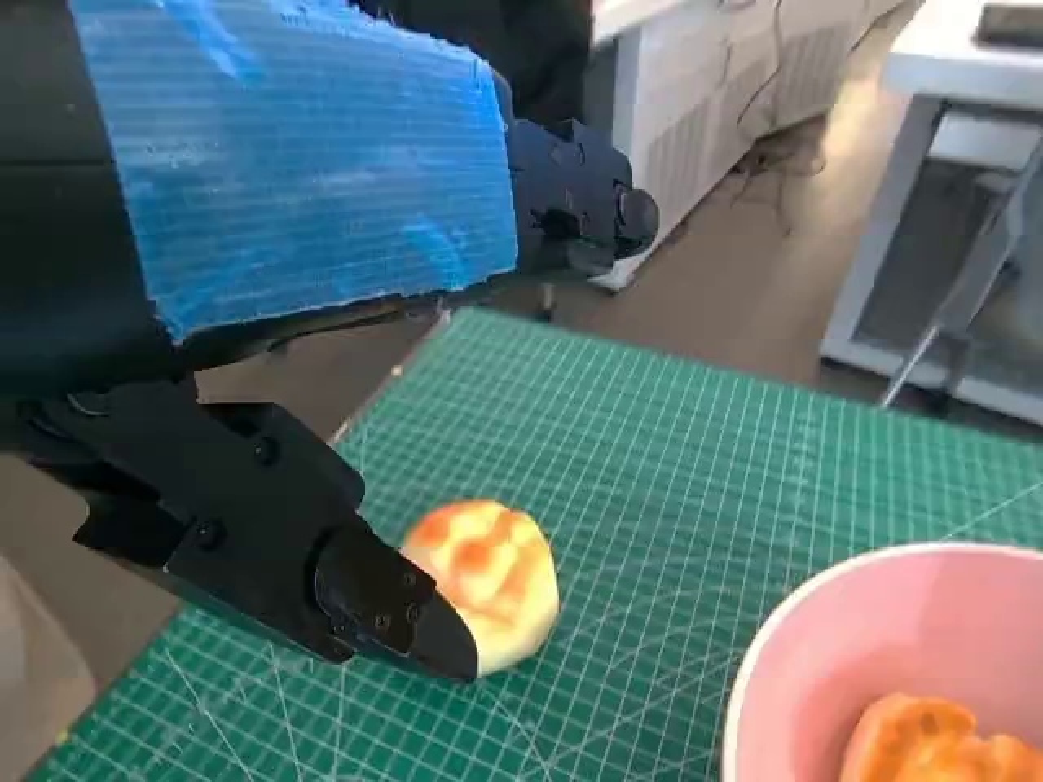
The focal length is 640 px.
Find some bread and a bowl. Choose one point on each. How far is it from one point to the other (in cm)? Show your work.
Bread: at (486, 554), depth: about 26.9 cm
Bowl: at (932, 618), depth: about 22.6 cm
Gap across the image: about 16.2 cm
Depth gap = 26.9 - 22.6 = 4.3 cm
Distance = sqrt(gap across the image^2 + depth gap^2) = sqrt(16.2^2 + 4.3^2) = 16.8 cm
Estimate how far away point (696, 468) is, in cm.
37.4
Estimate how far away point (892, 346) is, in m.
1.252
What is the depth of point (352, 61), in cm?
6.3
